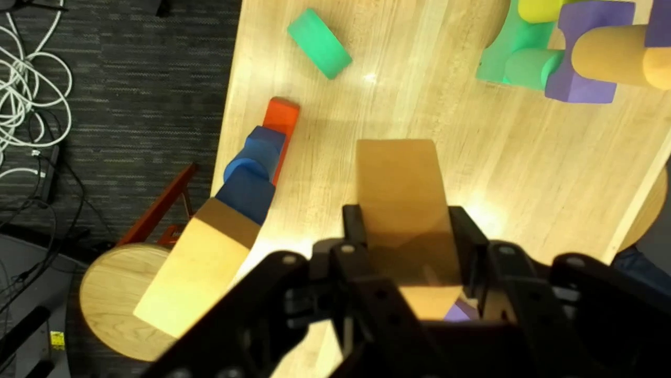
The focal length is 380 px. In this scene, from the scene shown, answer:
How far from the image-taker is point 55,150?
1399 mm

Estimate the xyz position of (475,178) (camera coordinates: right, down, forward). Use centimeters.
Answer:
(19.5, -1.4, 53.8)

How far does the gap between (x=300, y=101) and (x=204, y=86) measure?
1034 millimetres

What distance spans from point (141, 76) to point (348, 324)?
150.7 centimetres

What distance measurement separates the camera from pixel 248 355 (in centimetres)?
8.4

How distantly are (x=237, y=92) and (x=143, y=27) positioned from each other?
1083mm

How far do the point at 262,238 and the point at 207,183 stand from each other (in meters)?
1.05

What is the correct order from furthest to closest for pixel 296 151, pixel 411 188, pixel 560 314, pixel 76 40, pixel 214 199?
pixel 76 40 → pixel 296 151 → pixel 214 199 → pixel 411 188 → pixel 560 314

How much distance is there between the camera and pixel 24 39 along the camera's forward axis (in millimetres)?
1301

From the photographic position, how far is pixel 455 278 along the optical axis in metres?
0.14

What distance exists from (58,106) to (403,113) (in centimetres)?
140.1

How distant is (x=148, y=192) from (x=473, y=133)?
4.431 feet

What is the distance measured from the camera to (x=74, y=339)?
64.91 inches

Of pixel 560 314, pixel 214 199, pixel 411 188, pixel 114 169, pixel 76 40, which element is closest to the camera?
pixel 560 314

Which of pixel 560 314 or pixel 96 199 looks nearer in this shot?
pixel 560 314

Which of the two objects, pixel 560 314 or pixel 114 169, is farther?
pixel 114 169

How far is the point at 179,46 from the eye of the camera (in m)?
1.34

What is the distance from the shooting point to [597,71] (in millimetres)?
281

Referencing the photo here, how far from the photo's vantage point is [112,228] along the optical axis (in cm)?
152.8

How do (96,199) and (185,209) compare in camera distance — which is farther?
(96,199)

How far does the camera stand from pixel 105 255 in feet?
2.86

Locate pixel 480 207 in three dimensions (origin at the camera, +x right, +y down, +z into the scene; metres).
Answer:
(0.208, 0.027, 0.552)

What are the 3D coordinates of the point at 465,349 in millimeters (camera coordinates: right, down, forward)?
(29, 36, 86)
